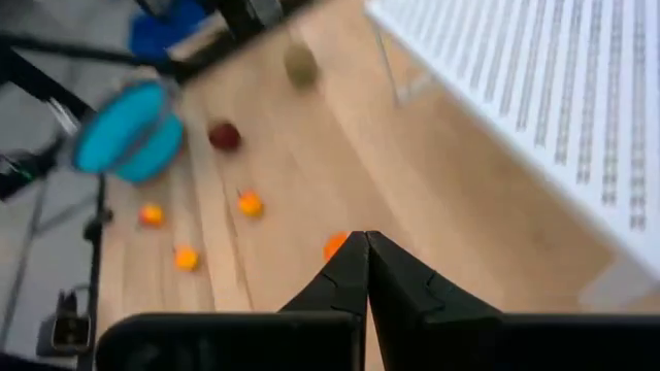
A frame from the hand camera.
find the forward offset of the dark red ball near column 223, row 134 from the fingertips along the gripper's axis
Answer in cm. 38.7 cm along the approach axis.
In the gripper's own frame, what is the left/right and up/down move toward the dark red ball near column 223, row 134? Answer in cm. You'd move 17.1 cm left and 4.3 cm down.
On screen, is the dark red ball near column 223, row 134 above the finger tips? Yes.
